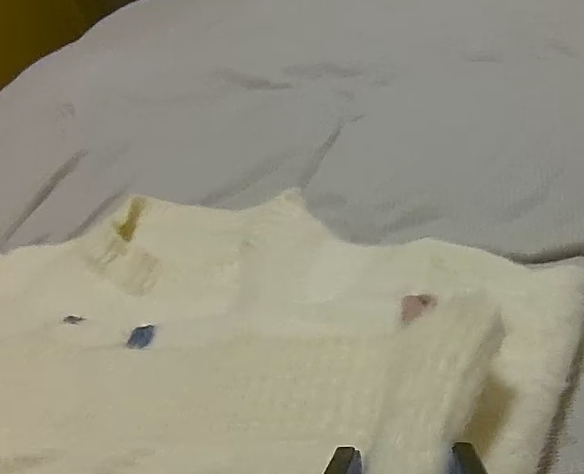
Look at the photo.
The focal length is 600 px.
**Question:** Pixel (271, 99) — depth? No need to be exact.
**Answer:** About 61cm.

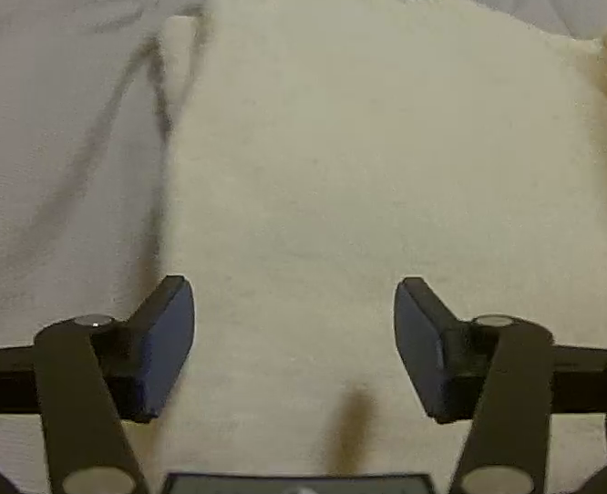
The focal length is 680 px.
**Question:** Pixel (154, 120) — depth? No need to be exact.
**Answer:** About 28cm.

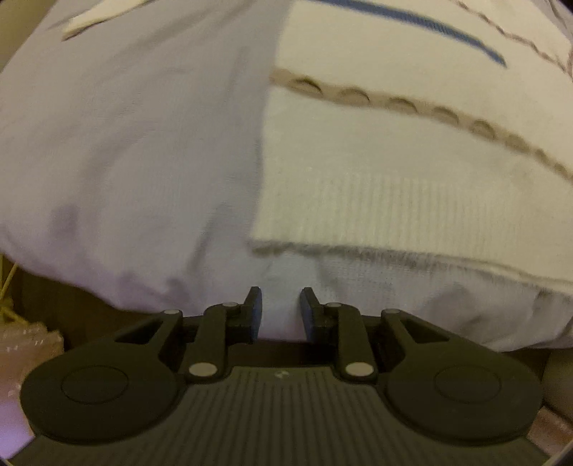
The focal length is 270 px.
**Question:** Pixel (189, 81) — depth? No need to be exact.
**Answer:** About 19cm.

